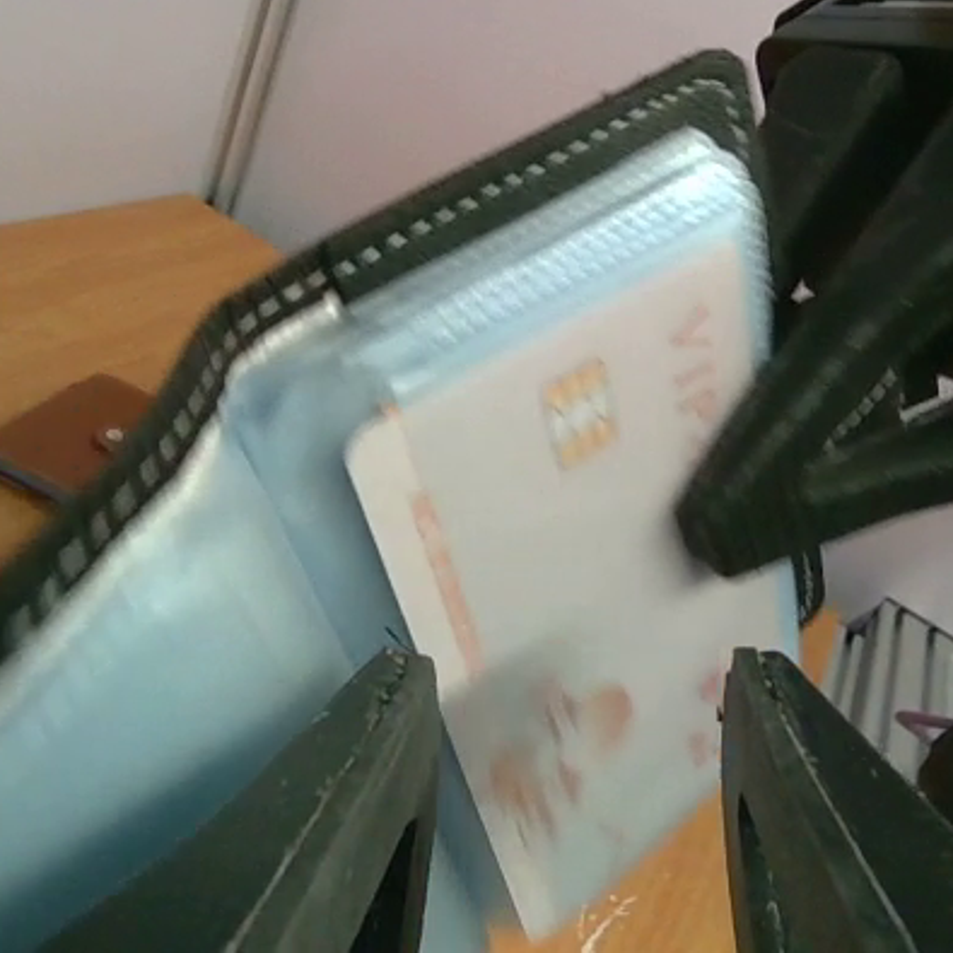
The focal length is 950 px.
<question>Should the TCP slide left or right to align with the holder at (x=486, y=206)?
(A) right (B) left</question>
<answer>B</answer>
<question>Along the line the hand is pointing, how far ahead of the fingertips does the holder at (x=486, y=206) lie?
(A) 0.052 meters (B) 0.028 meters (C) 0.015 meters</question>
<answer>B</answer>
